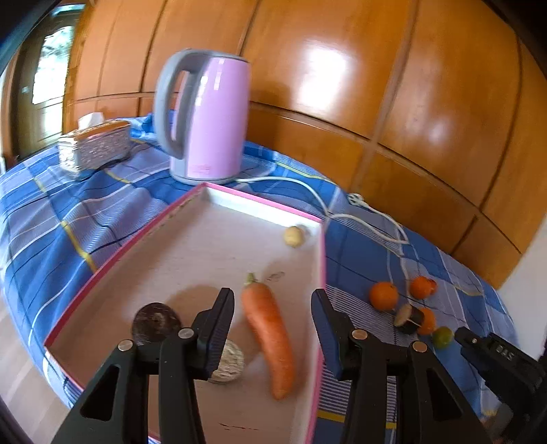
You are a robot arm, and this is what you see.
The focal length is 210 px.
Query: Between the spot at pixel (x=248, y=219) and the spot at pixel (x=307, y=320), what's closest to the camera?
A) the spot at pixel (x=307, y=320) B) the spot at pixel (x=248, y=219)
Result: A
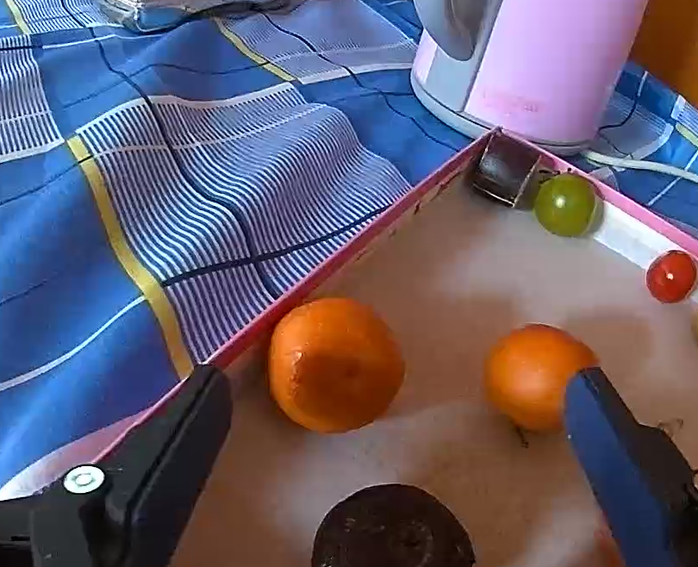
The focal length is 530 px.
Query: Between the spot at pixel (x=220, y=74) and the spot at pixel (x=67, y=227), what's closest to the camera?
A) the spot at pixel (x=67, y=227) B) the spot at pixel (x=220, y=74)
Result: A
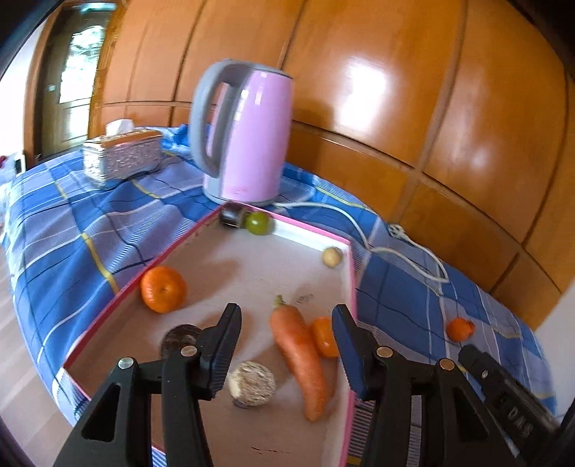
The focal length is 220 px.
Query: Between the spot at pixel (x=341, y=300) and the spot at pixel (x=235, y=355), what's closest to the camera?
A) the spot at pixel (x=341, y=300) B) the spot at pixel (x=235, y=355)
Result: B
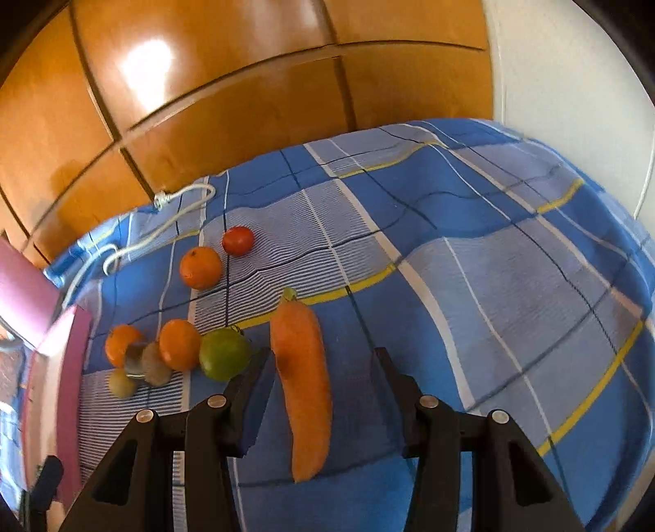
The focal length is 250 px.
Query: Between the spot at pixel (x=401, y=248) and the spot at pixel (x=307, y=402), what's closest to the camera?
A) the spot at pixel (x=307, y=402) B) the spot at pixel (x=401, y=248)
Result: A
